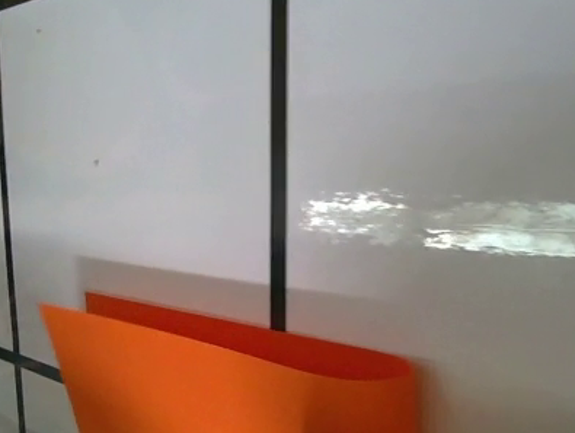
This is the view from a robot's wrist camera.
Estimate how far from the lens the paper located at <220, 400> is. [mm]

108 mm, roughly.

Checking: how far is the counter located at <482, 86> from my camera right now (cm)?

The depth is 8.2 cm.

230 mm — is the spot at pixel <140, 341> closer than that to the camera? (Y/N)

Y

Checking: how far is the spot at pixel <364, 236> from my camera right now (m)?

Looks like 0.094 m.

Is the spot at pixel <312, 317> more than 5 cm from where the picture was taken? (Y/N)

Y

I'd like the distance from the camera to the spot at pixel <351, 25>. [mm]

Roughly 94 mm.

